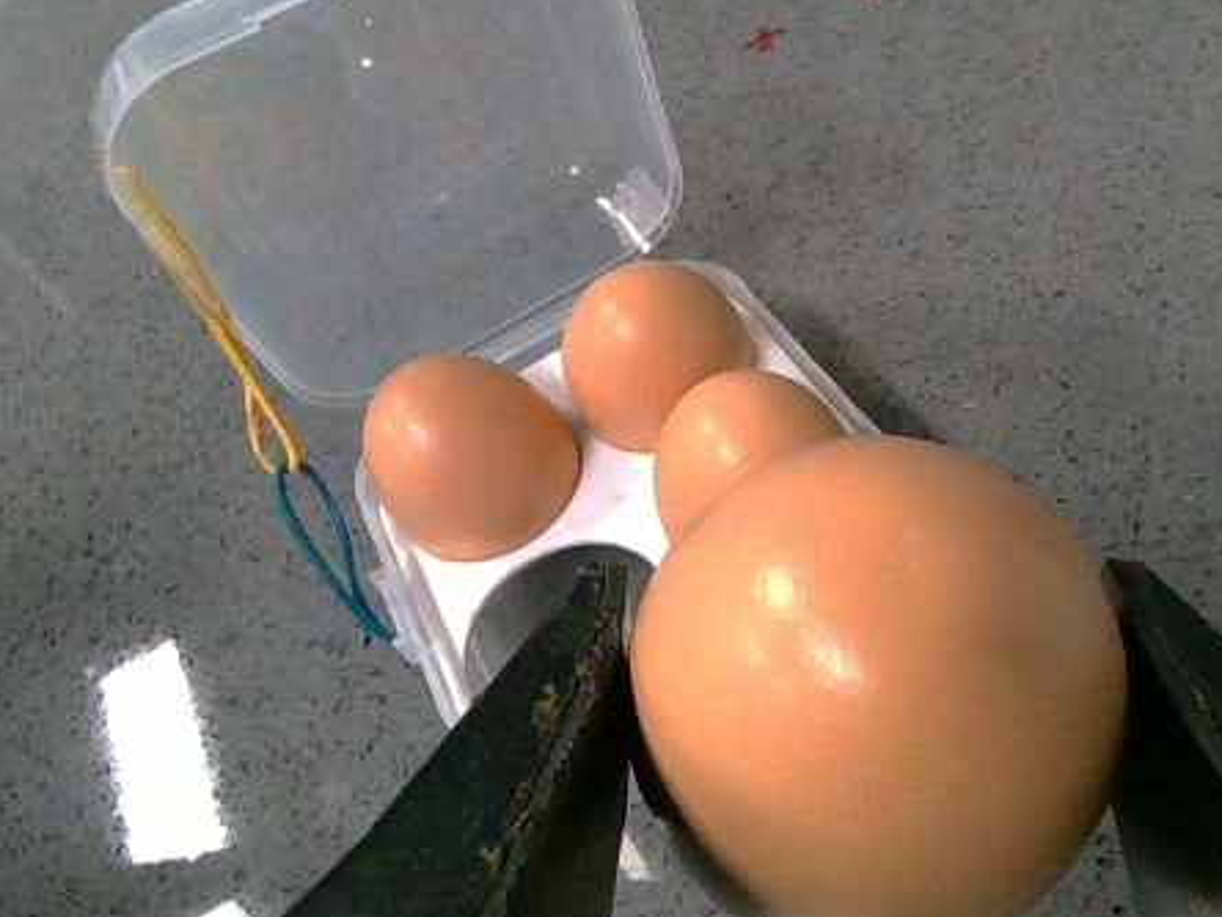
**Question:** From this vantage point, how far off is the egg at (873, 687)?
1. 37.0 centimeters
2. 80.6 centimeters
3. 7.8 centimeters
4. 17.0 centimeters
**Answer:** 3

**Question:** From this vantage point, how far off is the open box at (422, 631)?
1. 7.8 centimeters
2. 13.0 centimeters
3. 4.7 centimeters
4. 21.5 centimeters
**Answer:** 4

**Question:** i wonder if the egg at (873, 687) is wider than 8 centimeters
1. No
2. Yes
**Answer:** 1

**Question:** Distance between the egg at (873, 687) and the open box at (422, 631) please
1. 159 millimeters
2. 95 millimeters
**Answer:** 1

